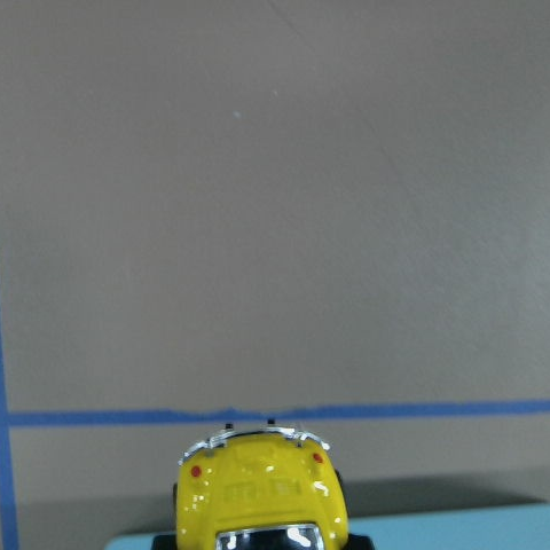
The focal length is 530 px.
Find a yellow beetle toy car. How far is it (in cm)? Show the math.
Location: (256, 489)
Endpoints: (175, 485), (339, 485)
Apparent size = 339 - 175 = 164 px
True size ≈ 4.3 cm
Distance = focal length * true size / apparent size = 530 * 4.3 / 164 = 13.9 cm
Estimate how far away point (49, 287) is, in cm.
30.6
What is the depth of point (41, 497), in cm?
33.0
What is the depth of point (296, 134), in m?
0.30
